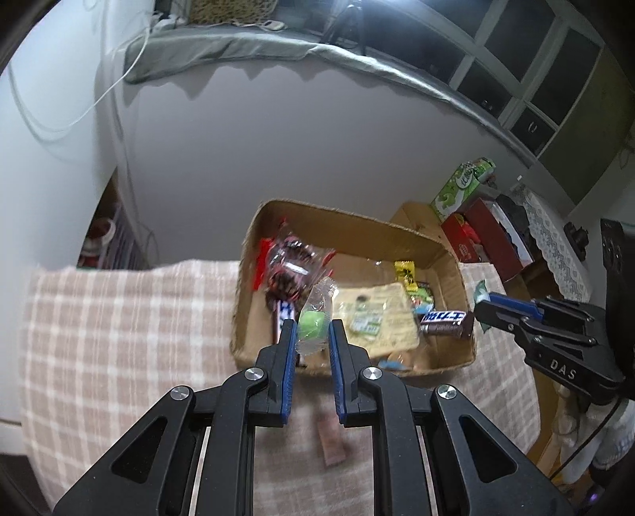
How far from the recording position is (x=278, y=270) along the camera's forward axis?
23.0 centimetres

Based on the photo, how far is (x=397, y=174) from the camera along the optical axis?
745 millimetres

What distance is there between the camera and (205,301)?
9.40 inches

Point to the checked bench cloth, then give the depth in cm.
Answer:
(131,318), 20.1 cm

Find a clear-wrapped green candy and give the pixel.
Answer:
(314, 324)

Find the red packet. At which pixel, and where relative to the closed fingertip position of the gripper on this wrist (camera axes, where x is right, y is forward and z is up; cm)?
[288,264], offset (-2.3, 10.1, 3.4)

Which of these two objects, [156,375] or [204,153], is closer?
[156,375]

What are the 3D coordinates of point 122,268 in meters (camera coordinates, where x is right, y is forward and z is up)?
(-0.604, 0.605, -0.015)

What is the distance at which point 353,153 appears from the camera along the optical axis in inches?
25.33

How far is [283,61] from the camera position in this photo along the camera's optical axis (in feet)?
1.256

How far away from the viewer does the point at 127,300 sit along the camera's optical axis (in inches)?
8.18

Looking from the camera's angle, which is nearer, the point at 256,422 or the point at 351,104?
the point at 256,422

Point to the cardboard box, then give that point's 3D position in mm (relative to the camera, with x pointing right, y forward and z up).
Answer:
(449,254), at (187, 299, 13)

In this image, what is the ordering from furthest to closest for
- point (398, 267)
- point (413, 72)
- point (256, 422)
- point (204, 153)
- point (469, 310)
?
point (413, 72)
point (204, 153)
point (398, 267)
point (469, 310)
point (256, 422)

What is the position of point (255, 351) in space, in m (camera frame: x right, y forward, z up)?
(-0.056, 0.223, -0.085)

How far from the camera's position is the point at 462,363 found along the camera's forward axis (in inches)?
8.99

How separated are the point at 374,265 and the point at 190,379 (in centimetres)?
25.9

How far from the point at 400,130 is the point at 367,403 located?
0.713 meters

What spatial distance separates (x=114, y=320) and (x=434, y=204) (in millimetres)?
1047

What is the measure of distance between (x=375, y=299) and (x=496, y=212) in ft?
2.852

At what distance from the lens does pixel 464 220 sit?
31.17 inches
